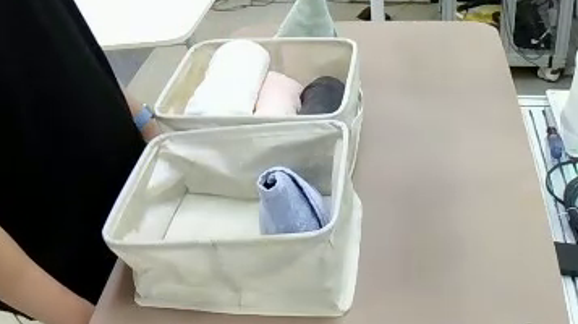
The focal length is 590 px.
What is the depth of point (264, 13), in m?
3.628
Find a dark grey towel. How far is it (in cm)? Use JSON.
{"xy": [321, 91], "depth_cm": 91.4}
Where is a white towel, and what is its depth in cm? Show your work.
Pixel: (237, 68)
Endpoints: (206, 73), (258, 92)
Apparent size = sqrt((258 - 206)^2 + (92 - 73)^2) = 55 px
Real size ≈ 8.5 cm
Distance = focal length * real size / apparent size = 590 * 8.5 / 55 = 91.2 cm
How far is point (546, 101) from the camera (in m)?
1.251
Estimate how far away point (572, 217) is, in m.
0.959
